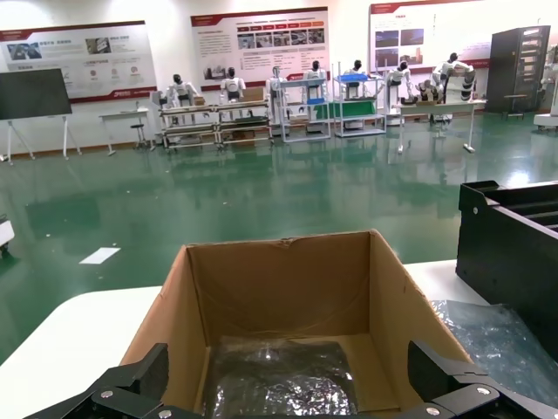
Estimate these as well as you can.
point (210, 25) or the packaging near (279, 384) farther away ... Point (210, 25).
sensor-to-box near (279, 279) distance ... 44 centimeters.
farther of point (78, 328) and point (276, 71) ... Point (276, 71).
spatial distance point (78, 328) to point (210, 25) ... 703 centimeters.
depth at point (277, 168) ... 469 centimeters.
